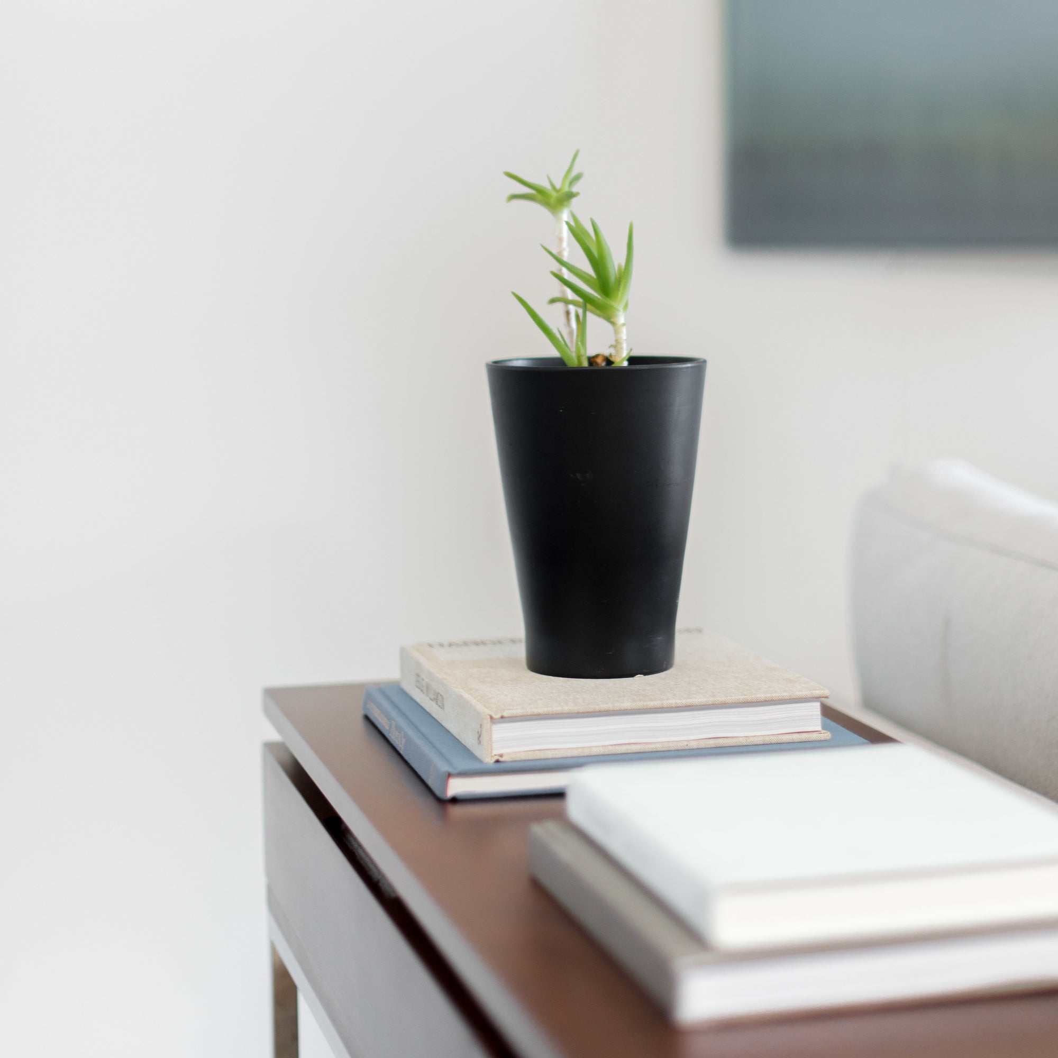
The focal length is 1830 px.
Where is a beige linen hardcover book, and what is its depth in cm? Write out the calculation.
Location: (609, 708)
Opposite edges: (403, 685), (819, 704)
Size in pixels = √((819 - 403)² + (704 - 685)²) = 416 px
Physical size ≈ 22.5 cm
Distance from the camera = focal length × physical size / size in pixels = 1830 × 22.5 / 416 = 99.0 cm
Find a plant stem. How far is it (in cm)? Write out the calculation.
Location: (562, 290)
Opposite edges: (562, 210), (570, 348)
Size in pixels = √((570 - 562)² + (348 - 210)²) = 138 px
Physical size ≈ 8.2 cm
Distance from the camera = focal length × physical size / size in pixels = 1830 × 8.2 / 138 = 108.7 cm
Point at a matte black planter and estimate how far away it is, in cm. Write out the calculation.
Location: (599, 505)
Opposite edges: (595, 369), (599, 677)
Size in pixels = √((599 - 595)² + (677 - 369)²) = 308 px
Physical size ≈ 17.3 cm
Distance from the camera = focal length × physical size / size in pixels = 1830 × 17.3 / 308 = 102.8 cm
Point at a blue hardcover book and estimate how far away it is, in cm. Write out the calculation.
Location: (519, 776)
Opposite edges: (367, 717), (866, 742)
Size in pixels = √((866 - 367)² + (742 - 717)²) = 500 px
Physical size ≈ 26.4 cm
Distance from the camera = focal length × physical size / size in pixels = 1830 × 26.4 / 500 = 96.6 cm
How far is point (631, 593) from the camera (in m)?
1.035
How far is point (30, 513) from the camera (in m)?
1.410
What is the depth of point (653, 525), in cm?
103.0
